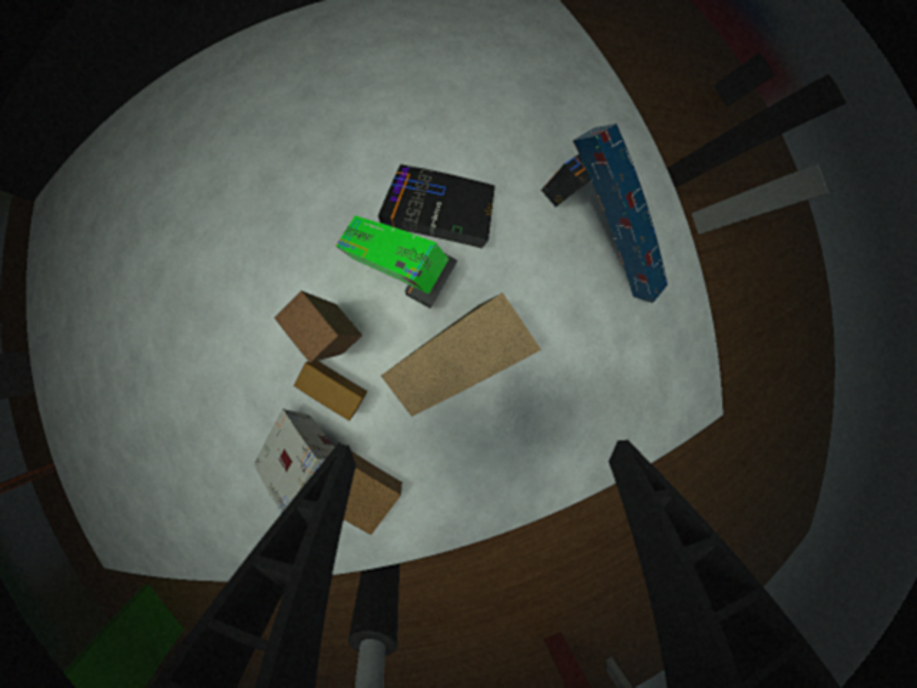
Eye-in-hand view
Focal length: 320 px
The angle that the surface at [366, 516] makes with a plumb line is 90°.
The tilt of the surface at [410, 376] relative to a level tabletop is 37°.
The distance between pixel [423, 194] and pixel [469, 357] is 21.2cm.
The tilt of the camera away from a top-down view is 7°.
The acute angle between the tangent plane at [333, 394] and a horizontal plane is 0°.
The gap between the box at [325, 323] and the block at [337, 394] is 2.3cm.
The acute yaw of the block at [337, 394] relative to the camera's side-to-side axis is 31°.
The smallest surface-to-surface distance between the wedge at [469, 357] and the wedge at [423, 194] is 7.3cm.
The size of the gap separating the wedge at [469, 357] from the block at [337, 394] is 2.4cm.
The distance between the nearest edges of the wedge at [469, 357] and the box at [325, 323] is 5.1cm.
